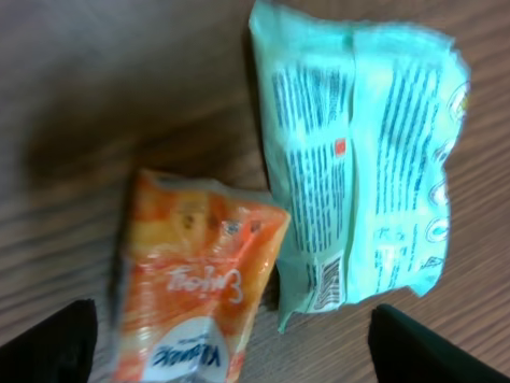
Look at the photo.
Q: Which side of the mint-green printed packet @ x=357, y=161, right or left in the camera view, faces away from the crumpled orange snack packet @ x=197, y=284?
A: right
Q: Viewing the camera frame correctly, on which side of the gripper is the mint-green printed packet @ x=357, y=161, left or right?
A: right
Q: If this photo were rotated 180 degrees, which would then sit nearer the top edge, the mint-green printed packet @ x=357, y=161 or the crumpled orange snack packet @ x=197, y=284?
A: the crumpled orange snack packet
